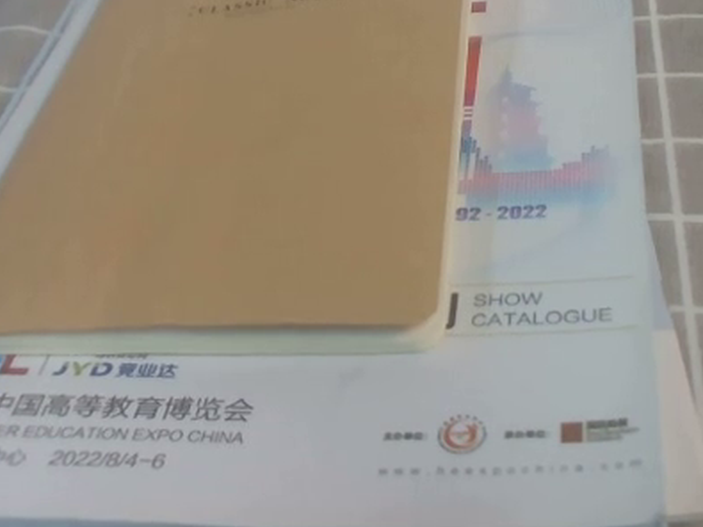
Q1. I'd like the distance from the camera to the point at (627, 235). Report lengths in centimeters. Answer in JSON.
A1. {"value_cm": 29.5}

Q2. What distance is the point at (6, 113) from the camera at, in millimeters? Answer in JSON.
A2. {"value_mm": 410}

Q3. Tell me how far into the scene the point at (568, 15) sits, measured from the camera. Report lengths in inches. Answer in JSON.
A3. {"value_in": 14.9}

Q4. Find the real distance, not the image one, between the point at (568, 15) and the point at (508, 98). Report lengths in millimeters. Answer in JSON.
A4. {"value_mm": 53}

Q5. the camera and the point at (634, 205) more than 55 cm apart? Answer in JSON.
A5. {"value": false}

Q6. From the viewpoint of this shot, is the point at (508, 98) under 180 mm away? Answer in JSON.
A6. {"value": false}

